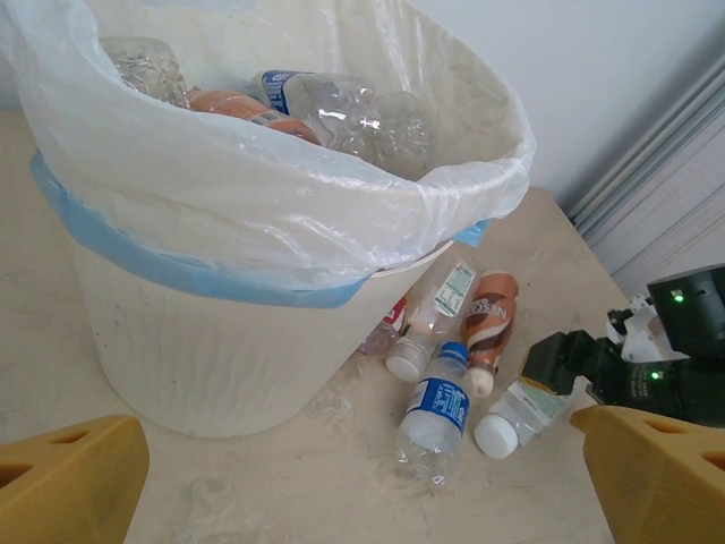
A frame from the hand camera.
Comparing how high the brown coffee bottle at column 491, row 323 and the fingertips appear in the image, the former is higher.
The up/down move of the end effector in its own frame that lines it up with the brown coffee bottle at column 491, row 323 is 0.196 metres down.
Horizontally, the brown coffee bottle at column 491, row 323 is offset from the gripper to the right.
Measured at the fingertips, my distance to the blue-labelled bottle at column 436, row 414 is 0.327 metres.
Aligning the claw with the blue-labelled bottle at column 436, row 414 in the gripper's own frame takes 0.068 metres right and 0.220 metres down.
